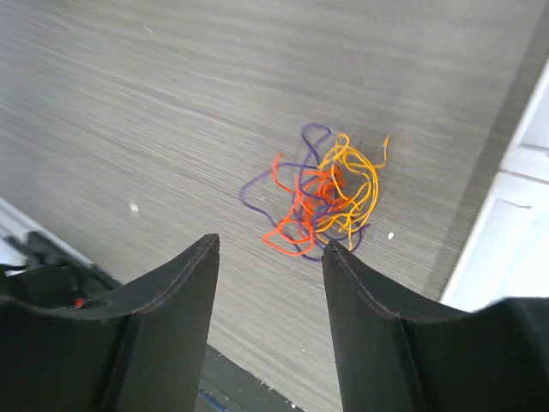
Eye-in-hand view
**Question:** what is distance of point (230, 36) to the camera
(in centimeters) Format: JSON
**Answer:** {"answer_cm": 29.8}

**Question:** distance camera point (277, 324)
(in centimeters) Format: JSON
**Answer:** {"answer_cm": 31.6}

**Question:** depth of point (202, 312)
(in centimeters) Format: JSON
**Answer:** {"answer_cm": 12.1}

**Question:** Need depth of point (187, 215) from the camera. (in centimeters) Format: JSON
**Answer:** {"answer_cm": 34.7}

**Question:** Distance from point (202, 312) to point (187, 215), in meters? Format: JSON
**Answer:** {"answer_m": 0.237}

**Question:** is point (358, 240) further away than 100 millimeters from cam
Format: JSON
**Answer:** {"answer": true}

